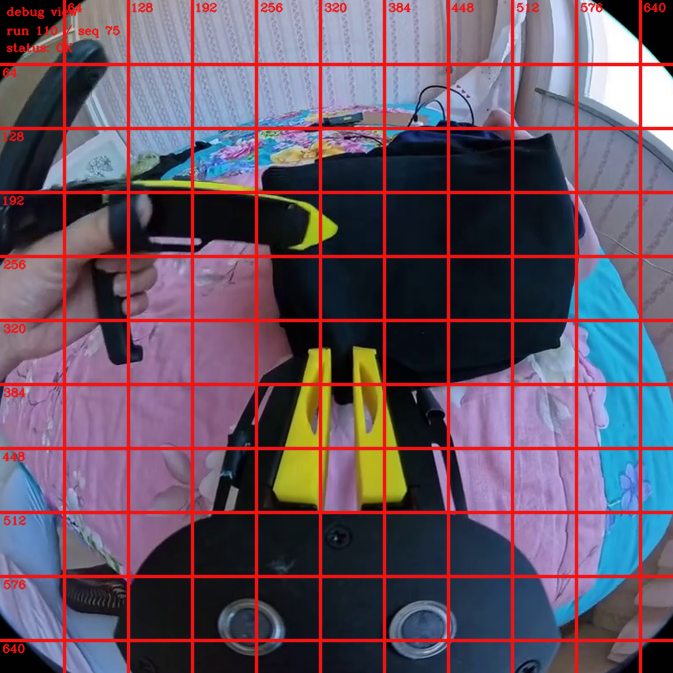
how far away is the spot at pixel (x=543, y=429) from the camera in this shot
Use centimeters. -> approx. 17.3 cm
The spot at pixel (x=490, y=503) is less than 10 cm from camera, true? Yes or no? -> no
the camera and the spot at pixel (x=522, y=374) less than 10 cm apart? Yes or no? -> no
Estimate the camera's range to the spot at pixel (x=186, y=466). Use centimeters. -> approx. 19.8 cm
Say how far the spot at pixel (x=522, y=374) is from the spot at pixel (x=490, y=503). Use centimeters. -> approx. 13.6 cm
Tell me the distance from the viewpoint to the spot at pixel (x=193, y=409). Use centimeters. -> approx. 23.0 cm
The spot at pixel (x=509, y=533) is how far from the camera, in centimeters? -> approx. 12.8 cm
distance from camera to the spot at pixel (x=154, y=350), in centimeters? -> approx. 27.8 cm
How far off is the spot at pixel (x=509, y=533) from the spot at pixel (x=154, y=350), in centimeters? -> approx. 45.5 cm
